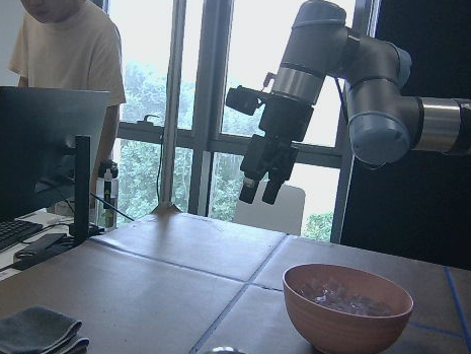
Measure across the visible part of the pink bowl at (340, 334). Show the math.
Actual span ≈ 16.8 cm
Edge pixels: (285, 298), (403, 327)
Span in the image = √((403 − 285)² + (327 − 298)²) = 122 px
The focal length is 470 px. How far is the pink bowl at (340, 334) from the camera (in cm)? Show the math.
Distance from the camera = focal length × actual span / span in the image = 470 × 16.8 / 122 = 64.7 cm
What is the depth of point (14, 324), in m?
0.699
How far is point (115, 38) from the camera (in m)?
1.577
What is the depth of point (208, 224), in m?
1.369
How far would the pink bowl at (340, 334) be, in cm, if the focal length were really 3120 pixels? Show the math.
Distance from the camera = focal length × actual span / span in the image = 3120 × 16.8 / 122 = 429.6 cm
